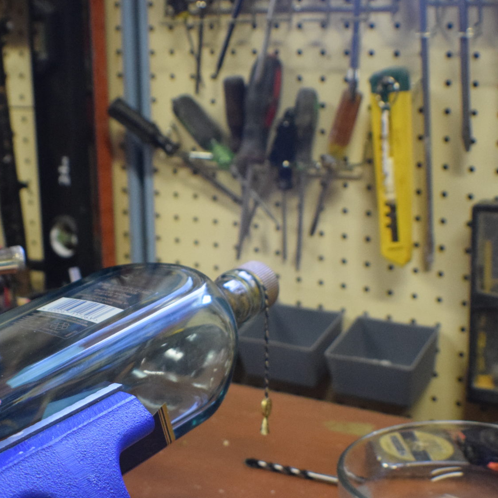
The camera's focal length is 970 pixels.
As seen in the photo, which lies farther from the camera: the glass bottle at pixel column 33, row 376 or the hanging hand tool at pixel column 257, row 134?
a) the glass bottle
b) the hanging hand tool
b
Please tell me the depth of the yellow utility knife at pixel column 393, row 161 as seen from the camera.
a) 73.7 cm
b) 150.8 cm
a
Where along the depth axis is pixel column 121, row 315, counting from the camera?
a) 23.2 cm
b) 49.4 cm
b
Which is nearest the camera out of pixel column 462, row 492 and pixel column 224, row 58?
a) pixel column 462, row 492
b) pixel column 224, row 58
a
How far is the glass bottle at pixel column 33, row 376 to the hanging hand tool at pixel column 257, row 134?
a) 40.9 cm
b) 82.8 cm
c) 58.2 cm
a
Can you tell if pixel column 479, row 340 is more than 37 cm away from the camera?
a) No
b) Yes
b
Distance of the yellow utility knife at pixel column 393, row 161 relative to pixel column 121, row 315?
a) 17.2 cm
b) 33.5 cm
b
